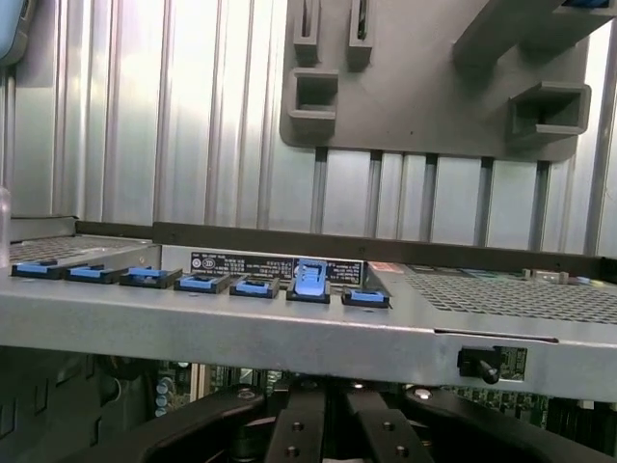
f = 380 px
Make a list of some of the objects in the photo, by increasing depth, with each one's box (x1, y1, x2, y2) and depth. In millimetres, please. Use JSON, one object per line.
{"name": "black plastic knob", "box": [477, 360, 500, 385], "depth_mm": 100}
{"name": "metal server chassis", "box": [0, 270, 617, 401], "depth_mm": 111}
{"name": "blue plastic object", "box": [350, 289, 385, 303], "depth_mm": 135}
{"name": "blue latch clip", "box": [174, 273, 230, 294], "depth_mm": 137}
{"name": "blue plastic object", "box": [235, 281, 269, 295], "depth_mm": 137}
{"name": "blue plastic object", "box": [178, 277, 213, 290], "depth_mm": 137}
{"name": "blue plastic object", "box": [69, 266, 101, 279], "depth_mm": 138}
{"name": "blue plastic object", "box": [16, 262, 49, 274], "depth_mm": 139}
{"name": "blue plastic object", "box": [128, 267, 167, 278], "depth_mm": 141}
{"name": "blue plastic object", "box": [294, 259, 328, 297], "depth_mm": 148}
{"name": "gray plastic tool holder", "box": [452, 0, 564, 67], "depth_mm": 215}
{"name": "gray plastic tool holder", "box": [520, 0, 617, 55], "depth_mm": 243}
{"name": "gray plastic tool holder", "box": [346, 0, 375, 71], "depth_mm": 246}
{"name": "gray plastic tool holder", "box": [293, 1, 321, 67], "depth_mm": 253}
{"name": "gray plastic tool holder", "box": [507, 82, 591, 150], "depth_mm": 254}
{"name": "gray plastic tool holder", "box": [288, 68, 338, 140], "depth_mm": 261}

